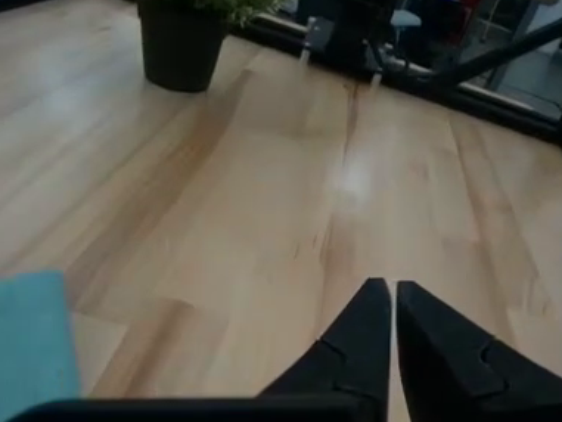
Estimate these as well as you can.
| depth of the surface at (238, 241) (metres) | 0.330 |
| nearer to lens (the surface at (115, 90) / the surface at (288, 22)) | surface at (115, 90) |
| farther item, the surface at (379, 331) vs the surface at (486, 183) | surface at (486, 183) |
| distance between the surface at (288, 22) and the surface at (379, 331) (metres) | 0.754 |
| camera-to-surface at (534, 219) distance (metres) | 0.469 |
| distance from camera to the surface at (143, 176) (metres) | 0.368 |
